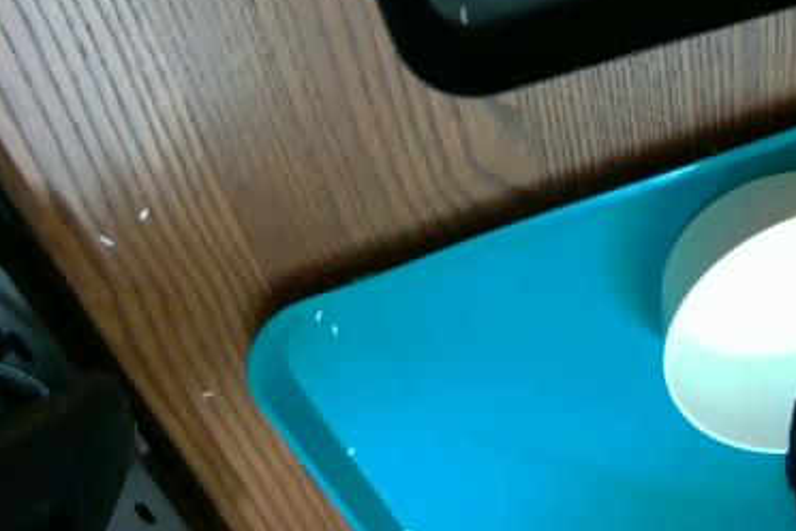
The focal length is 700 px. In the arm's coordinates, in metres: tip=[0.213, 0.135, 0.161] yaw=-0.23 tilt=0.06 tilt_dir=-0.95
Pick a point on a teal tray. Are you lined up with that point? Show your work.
Teal tray: at (456, 380)
Spot straight below the gripper: (441, 54)
Error right in the picture ≈ 0.007 m
Error up in the picture ≈ -0.168 m
Picture right, in the arm's axes = (cos(yaw), sin(yaw)) = (cos(-0.23), sin(-0.23)) = (0.974, -0.228)
Picture up, in the arm's axes = (-sin(yaw), cos(yaw)) = (0.228, 0.974)
Move = error right × picture right + error up × picture up = 0.007 × (0.974, -0.228) + (-0.168) × (0.228, 0.974) = (-0.031, -0.165) m
New position = tip + move = (0.213, 0.135) + (-0.031, -0.165) = (0.182, -0.030) m
Distance to move = √((-0.031)² + (-0.165)²) = 0.168 m
Lined up (within 0.02 m)? 0.168 ≥ 0.02, so no
